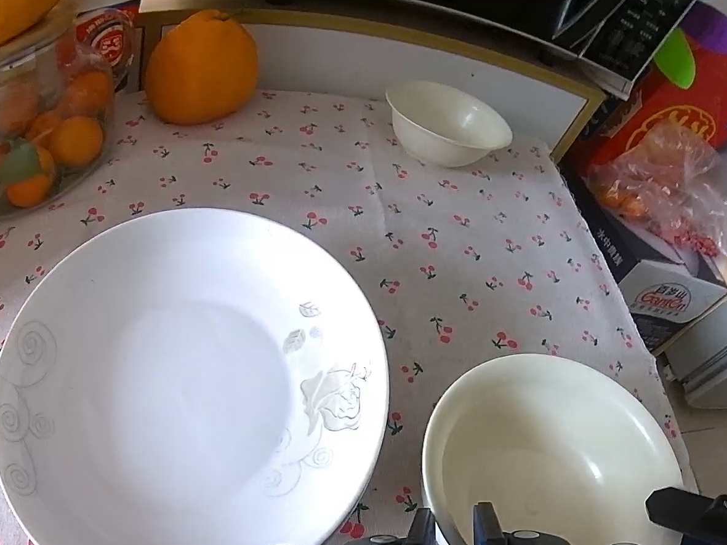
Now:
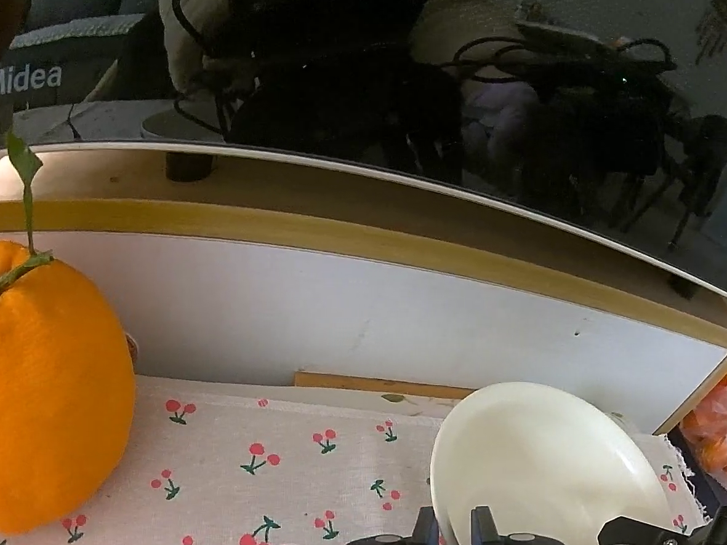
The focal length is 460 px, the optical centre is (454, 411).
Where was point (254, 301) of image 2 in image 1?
[305, 53]
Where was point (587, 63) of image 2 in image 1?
out of view
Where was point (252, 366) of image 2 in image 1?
[299, 87]
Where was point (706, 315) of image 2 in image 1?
[562, 74]
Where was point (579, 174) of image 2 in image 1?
out of view
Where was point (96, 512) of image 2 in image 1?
[227, 122]
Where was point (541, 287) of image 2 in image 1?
[448, 48]
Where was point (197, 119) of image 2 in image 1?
out of view
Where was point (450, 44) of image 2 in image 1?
out of view
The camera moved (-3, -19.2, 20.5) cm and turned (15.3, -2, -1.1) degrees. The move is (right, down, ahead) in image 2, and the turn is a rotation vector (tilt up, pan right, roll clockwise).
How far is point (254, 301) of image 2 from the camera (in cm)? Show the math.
In image 1: (305, 53)
Lens distortion: too large to triangulate
Estimated depth ≈ 19.0 cm
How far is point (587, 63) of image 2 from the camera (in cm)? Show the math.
In image 1: out of view, so can't triangulate
Estimated depth ≈ 10.6 cm
